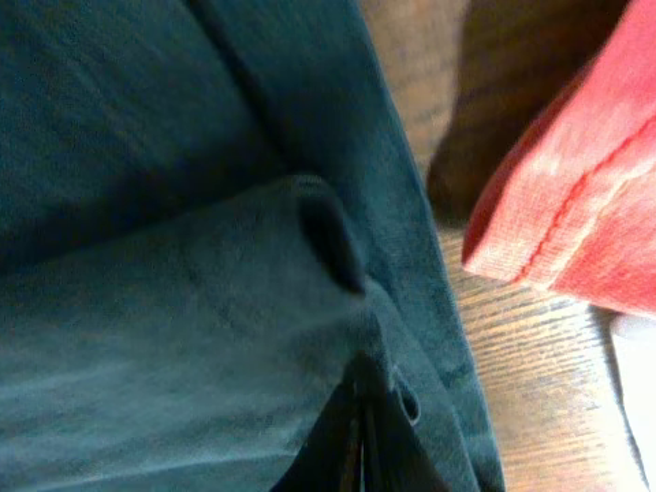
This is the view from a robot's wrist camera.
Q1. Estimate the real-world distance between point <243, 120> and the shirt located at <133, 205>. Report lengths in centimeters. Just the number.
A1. 2.9

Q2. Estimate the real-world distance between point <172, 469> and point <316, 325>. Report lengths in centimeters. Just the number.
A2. 7.9

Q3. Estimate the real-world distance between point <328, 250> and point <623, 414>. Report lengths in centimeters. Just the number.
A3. 7.9

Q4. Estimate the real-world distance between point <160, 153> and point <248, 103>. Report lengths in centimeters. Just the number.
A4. 1.9

